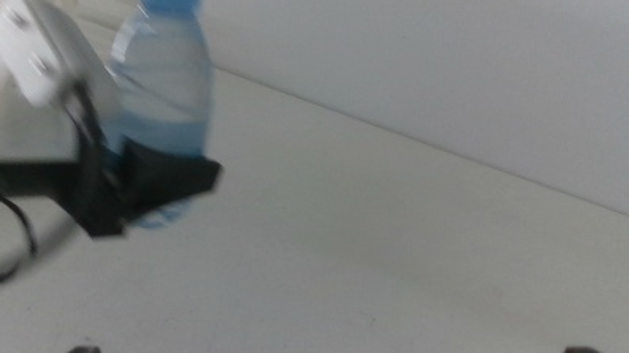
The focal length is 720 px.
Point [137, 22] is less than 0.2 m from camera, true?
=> no
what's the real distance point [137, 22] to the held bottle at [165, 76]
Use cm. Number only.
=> 3.1
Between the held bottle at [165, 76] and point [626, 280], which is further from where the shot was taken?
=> point [626, 280]
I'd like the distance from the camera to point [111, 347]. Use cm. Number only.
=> 54.1
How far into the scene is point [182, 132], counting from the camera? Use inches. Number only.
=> 15.6
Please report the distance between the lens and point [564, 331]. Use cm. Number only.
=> 56.6
